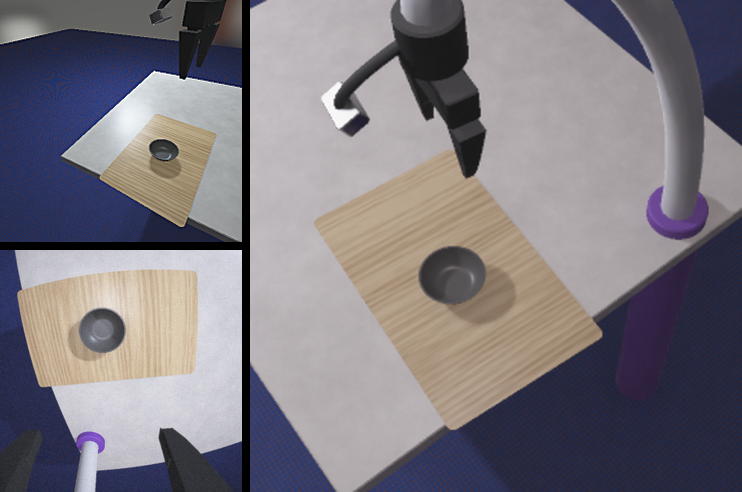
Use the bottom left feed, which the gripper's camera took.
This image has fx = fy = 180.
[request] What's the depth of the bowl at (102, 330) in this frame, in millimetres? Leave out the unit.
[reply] 373
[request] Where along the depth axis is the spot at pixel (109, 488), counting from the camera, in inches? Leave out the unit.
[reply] 67.3
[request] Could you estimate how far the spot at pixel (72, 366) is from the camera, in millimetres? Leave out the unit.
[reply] 411
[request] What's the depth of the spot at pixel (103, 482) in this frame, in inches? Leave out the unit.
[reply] 64.6
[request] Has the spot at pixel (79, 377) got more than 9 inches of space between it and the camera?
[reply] Yes.
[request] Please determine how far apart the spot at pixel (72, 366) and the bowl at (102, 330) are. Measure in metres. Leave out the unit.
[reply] 0.115
